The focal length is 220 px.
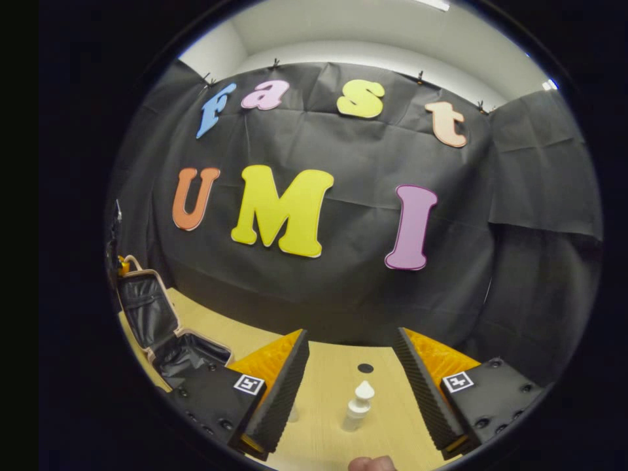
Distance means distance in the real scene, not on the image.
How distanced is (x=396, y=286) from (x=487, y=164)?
724mm

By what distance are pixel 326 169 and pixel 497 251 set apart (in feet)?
2.673

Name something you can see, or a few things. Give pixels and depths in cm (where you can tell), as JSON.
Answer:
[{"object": "white pump bottle", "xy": [358, 405], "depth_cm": 25.6}, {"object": "table", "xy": [326, 386], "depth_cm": 46.7}, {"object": "suitcase", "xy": [159, 327]}]

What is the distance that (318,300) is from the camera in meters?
0.726

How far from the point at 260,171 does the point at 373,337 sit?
0.821m

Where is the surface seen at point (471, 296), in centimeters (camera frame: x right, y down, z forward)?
(64.1, 27.3, 67.8)

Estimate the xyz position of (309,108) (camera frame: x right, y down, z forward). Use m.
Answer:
(-0.043, -0.558, 0.698)

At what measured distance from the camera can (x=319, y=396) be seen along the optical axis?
1.367 feet

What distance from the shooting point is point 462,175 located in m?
0.643

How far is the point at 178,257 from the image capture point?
2.464 ft

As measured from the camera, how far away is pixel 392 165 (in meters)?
0.679

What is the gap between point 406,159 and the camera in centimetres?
67.2

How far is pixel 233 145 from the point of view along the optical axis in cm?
72.8

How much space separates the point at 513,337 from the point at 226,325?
1176 mm

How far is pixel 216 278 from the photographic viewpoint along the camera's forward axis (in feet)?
2.469
